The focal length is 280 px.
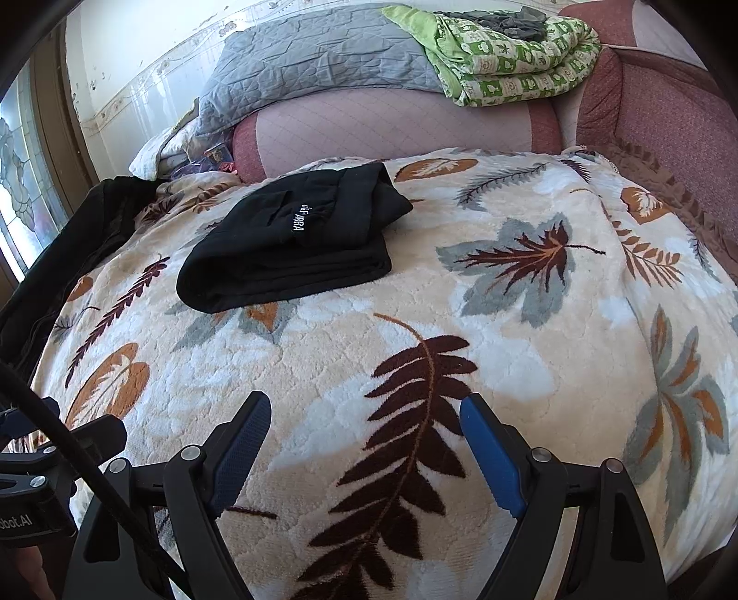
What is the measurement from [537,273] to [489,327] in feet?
0.24

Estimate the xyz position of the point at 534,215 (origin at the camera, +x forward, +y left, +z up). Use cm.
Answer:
(24.6, -17.9, 10.8)

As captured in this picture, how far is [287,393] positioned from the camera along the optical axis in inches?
5.93

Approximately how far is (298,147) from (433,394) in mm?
587

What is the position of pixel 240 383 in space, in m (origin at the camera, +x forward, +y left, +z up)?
(0.160, 0.077, -0.040)

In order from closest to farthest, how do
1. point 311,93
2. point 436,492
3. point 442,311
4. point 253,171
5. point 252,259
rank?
point 436,492
point 442,311
point 252,259
point 311,93
point 253,171

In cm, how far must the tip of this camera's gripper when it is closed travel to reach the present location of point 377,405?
1.3

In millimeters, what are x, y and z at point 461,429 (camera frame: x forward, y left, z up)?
(120, -45, -52)

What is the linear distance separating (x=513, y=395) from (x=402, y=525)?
8.3 cm

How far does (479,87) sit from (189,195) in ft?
2.14

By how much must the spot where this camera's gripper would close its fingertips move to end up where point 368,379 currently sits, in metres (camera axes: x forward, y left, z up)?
(0.022, -0.001, 0.003)

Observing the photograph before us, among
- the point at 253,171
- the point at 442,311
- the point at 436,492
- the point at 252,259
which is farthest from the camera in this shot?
the point at 253,171

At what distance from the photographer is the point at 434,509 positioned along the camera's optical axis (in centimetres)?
9.6

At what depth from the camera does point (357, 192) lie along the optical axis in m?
0.24

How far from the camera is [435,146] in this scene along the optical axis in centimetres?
49.4

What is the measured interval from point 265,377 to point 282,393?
1.8 cm

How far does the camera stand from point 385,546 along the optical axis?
0.286 feet

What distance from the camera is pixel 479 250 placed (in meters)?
0.22

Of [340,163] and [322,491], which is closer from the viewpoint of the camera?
[322,491]

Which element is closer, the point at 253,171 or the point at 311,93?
the point at 311,93

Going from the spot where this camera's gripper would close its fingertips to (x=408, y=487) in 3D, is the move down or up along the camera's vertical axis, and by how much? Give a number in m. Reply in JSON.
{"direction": "down", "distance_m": 0.036}

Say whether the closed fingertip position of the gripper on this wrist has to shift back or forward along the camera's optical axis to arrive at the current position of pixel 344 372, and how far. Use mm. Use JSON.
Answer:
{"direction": "forward", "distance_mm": 28}

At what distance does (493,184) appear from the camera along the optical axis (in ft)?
1.03

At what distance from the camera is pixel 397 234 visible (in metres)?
0.26

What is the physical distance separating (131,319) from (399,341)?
0.963 ft

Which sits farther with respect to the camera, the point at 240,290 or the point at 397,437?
the point at 240,290

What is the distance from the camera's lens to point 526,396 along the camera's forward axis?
125 millimetres
